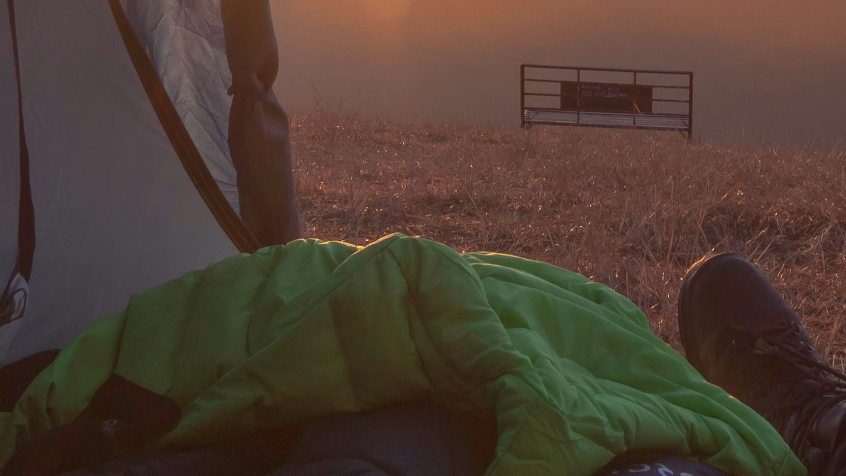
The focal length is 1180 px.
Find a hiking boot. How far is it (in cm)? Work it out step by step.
Pixel: (763, 352)
Endpoints: (686, 275), (835, 426)
Size in the image = √((835 − 686)² + (426 − 275)²) = 212 px
Real size ≈ 22.0 cm
Distance from the camera = focal length × real size ÷ size in the image = 1180 × 22.0 ÷ 212 = 122.5 cm
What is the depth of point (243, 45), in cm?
135.0
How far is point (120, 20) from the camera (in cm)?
126.8
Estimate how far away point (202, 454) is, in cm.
87.9
